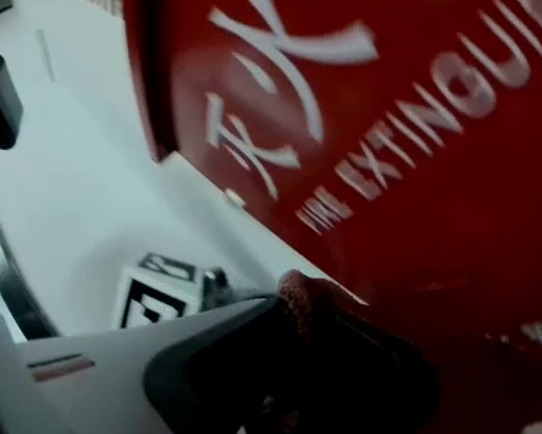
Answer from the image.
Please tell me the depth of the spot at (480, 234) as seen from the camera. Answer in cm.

6.9 centimeters

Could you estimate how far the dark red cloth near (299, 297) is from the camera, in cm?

10.6 centimeters

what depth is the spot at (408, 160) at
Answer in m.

0.069 meters

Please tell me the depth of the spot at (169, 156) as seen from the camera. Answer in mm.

201 millimeters

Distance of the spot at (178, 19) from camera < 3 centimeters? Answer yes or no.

no

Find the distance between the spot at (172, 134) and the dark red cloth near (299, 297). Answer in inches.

6.3 inches

